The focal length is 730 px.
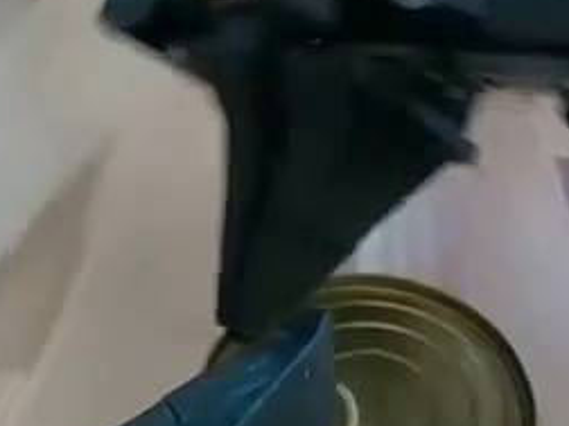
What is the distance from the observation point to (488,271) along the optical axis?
0.26 metres

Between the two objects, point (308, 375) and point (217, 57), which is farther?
point (217, 57)

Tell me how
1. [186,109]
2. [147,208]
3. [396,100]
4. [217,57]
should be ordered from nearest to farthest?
[396,100]
[217,57]
[147,208]
[186,109]

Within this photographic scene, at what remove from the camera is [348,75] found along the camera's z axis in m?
0.18

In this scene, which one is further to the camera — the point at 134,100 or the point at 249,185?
the point at 134,100

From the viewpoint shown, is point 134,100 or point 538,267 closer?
point 538,267

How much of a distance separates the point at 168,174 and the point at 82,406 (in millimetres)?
111

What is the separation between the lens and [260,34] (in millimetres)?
191

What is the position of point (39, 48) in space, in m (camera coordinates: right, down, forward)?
(-0.116, -0.081, 0.388)

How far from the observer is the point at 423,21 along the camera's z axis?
6.46 inches

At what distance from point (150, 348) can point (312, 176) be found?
0.283 ft

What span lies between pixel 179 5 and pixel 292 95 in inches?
2.56

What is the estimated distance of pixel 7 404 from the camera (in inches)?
8.93

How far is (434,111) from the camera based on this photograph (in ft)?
0.62

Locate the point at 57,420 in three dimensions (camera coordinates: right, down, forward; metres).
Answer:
(-0.062, 0.058, 0.222)

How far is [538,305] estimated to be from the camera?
25.1 centimetres

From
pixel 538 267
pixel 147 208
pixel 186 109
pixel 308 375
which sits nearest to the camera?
pixel 308 375

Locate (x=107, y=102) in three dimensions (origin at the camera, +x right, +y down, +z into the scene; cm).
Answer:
(-7.7, -5.0, 35.1)

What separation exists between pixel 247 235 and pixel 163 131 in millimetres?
148

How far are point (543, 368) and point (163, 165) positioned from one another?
172mm

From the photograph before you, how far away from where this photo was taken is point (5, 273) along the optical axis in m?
0.27

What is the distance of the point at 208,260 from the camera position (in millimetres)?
271

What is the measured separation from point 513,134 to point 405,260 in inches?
4.16
